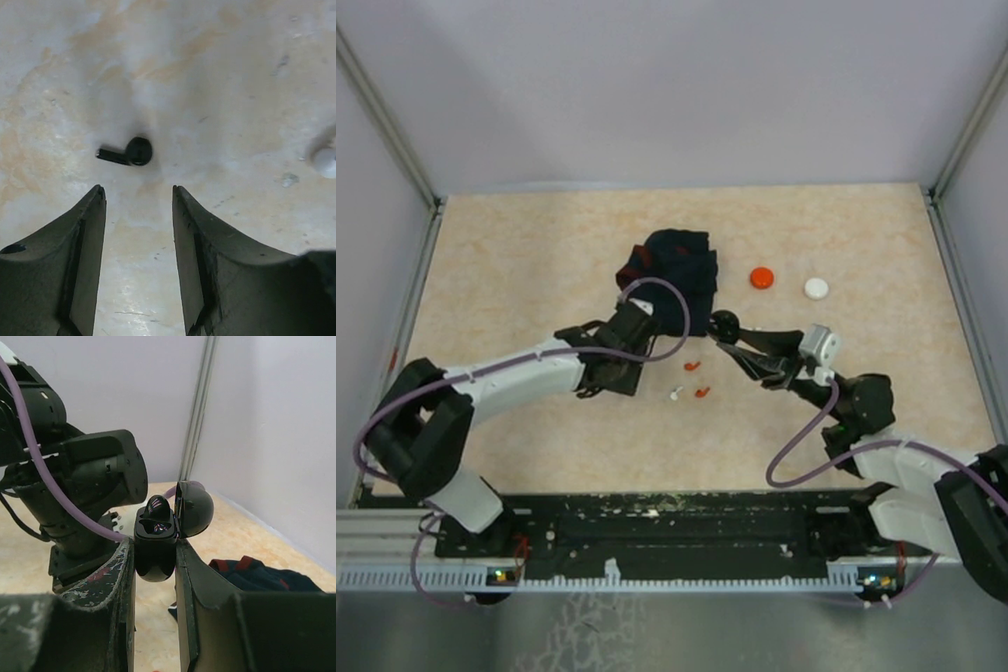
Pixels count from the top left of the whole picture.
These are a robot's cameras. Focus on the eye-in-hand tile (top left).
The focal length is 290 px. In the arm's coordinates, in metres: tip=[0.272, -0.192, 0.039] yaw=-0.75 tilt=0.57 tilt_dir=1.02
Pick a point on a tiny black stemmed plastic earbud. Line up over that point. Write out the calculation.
Tiny black stemmed plastic earbud: at (128, 153)
Spot straight below the gripper: (145, 173)
Gap right in the picture ≈ -0.009 m
Gap up in the picture ≈ 0.013 m
Picture right, in the arm's axes = (cos(yaw), sin(yaw)) = (cos(-0.75), sin(-0.75)) = (0.732, -0.682)
Picture up, in the arm's axes = (-sin(yaw), cos(yaw)) = (0.682, 0.732)
Move = gap right · picture right + gap up · picture up = -0.009 · (0.732, -0.682) + 0.013 · (0.682, 0.732) = (0.002, 0.016) m
Target = tip + move = (0.272, -0.192) + (0.002, 0.016) = (0.274, -0.176) m
Distance to move = √(0.002² + 0.016²) = 0.016 m
Lined up before moving (within 0.02 m)? 0.016 < 0.02, so yes
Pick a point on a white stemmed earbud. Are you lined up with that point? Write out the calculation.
White stemmed earbud: at (335, 154)
Spot straight below the gripper: (145, 173)
Gap right in the picture ≈ 0.098 m
Gap up in the picture ≈ 0.018 m
Picture right, in the arm's axes = (cos(yaw), sin(yaw)) = (cos(-0.75), sin(-0.75)) = (0.732, -0.682)
Picture up, in the arm's axes = (-sin(yaw), cos(yaw)) = (0.682, 0.732)
Move = gap right · picture right + gap up · picture up = 0.098 · (0.732, -0.682) + 0.018 · (0.682, 0.732) = (0.084, -0.054) m
Target = tip + move = (0.272, -0.192) + (0.084, -0.054) = (0.356, -0.246) m
Distance to move = √(0.084² + (-0.054)²) = 0.100 m
Lined up (within 0.02 m)? 0.100 ≥ 0.02, so no
